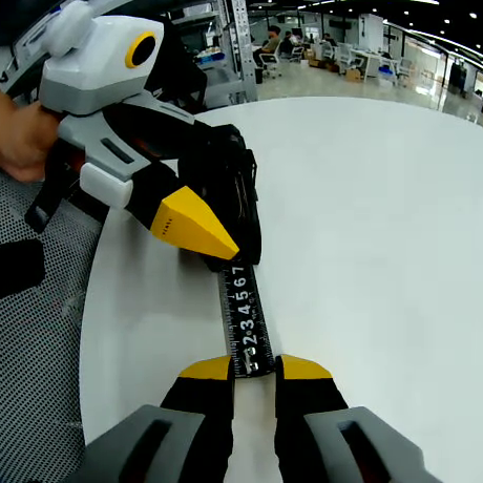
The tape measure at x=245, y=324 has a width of 2.2cm.
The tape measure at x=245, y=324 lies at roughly 11.7cm from the camera.
